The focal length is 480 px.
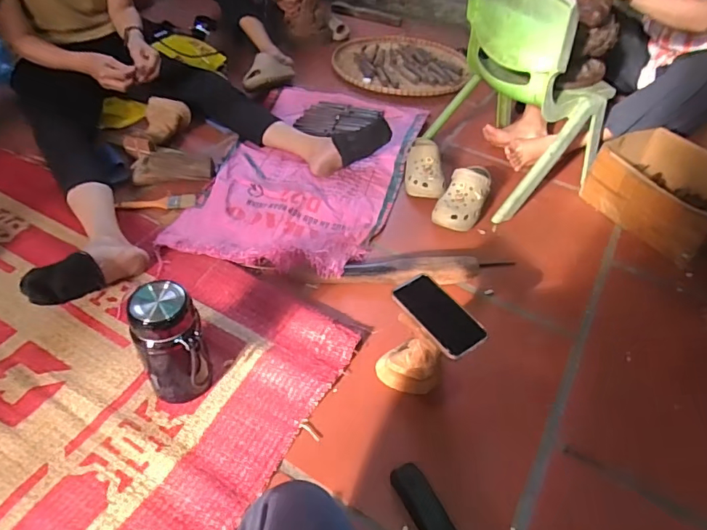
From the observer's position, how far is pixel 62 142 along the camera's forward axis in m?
1.07

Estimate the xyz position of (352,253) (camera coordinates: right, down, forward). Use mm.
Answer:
(-2, -24, 1033)

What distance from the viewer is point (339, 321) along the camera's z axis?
913 millimetres

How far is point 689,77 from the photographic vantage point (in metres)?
1.12

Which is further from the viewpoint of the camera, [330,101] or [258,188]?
[330,101]

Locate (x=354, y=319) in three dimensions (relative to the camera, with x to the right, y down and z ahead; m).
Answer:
(0.001, 0.105, 0.934)

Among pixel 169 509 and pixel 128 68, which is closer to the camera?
pixel 169 509

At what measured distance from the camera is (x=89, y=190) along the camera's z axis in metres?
1.01

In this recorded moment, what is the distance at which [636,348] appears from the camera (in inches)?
35.61

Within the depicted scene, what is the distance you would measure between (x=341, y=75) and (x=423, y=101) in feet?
0.99

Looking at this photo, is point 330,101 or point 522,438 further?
point 330,101

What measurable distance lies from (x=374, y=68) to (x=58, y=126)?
39.55 inches

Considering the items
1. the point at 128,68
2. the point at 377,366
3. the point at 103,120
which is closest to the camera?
the point at 377,366

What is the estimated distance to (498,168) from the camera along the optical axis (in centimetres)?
130.8

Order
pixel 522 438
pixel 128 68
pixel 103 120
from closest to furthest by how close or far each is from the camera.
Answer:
pixel 522 438
pixel 128 68
pixel 103 120

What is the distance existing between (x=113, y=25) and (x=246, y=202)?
2.198 ft

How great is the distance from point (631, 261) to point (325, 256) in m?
0.68

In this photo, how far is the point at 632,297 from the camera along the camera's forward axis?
0.99 meters

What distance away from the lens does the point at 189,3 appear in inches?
75.47

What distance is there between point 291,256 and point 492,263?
0.44 metres

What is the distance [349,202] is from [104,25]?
83.7cm

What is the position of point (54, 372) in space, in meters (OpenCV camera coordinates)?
(-0.506, 0.182, 0.813)

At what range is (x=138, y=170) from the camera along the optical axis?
1145mm
